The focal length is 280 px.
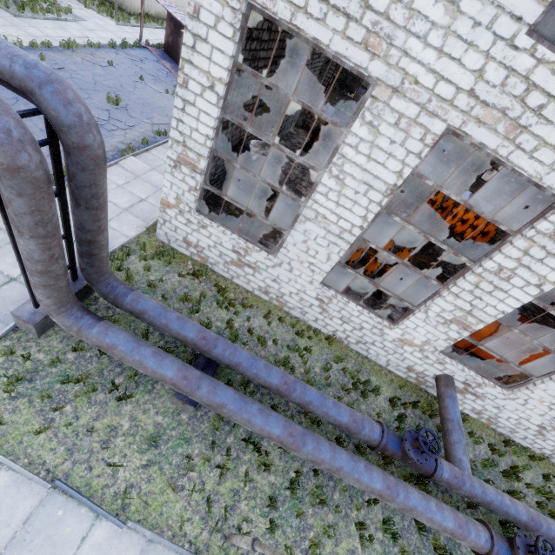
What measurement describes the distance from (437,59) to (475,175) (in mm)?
20145

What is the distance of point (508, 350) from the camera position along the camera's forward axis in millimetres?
11615

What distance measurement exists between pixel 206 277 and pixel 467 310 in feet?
26.3

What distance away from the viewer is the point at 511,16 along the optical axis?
434 centimetres

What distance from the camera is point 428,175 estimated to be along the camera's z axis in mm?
31729

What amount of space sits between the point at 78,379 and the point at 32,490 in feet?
6.31

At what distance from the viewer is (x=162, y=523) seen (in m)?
5.37

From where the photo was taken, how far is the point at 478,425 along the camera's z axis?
1033 centimetres

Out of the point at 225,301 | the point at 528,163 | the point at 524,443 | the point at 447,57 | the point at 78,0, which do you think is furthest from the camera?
the point at 78,0

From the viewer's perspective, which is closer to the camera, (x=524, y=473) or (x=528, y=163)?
(x=528, y=163)

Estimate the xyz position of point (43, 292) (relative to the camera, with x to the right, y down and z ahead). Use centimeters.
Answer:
(-434, 28, 518)

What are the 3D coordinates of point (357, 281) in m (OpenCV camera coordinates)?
(3.46, 0.17, 12.09)

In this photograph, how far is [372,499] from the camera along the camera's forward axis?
7187 millimetres

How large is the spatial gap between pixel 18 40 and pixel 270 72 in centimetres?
1428

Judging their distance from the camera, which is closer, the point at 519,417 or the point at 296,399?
the point at 296,399

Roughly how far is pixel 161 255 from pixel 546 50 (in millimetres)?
9744

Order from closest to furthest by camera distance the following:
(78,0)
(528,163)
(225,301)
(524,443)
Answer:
(528,163) → (225,301) → (524,443) → (78,0)

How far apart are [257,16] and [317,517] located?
12.8 m

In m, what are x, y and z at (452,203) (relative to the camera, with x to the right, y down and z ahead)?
(12.43, -5.27, 19.73)

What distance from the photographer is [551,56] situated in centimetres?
446

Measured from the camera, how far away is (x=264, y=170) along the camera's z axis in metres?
15.5

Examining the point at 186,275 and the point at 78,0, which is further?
the point at 78,0

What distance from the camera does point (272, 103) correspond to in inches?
635
